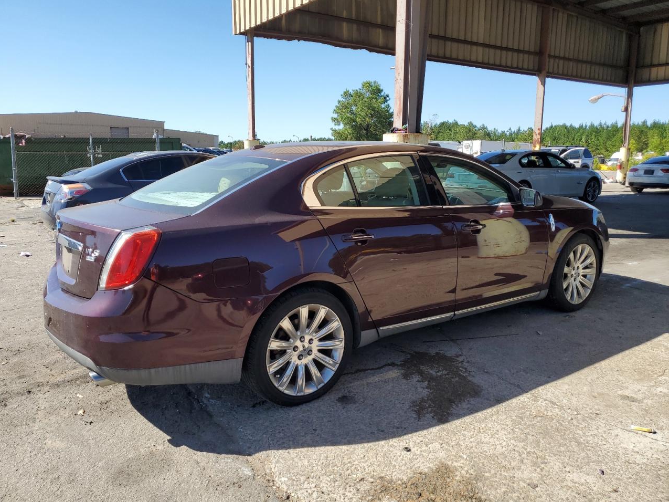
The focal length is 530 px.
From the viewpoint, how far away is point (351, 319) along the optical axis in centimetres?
348

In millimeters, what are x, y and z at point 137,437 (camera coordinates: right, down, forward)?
(-1081, 1022, 2884)

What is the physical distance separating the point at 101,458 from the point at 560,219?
159 inches

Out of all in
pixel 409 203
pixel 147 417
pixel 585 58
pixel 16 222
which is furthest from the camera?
pixel 585 58

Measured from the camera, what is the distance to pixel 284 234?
305 cm

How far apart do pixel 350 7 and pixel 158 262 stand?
14.9 meters

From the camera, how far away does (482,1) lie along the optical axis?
17.8 meters

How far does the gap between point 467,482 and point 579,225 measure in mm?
3193

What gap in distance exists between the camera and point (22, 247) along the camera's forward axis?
8151mm

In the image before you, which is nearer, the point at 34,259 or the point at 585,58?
the point at 34,259

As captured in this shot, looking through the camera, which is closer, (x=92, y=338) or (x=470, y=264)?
(x=92, y=338)

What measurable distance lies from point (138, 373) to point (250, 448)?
70cm

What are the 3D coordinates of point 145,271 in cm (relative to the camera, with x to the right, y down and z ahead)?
(-96, 10, 266)

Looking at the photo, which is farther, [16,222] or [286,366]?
[16,222]

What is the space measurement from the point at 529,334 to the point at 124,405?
10.5ft

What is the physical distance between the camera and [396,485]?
8.15 feet

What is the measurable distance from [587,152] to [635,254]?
73.6 feet

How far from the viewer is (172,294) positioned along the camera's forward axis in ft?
8.87

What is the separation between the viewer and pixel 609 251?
28.4ft

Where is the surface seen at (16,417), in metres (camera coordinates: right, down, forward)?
(-1.86, 0.97, 3.08)

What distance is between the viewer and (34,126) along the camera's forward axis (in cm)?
5710

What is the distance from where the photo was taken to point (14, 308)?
506 centimetres

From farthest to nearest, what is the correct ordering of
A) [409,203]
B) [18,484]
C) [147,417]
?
[409,203] > [147,417] > [18,484]
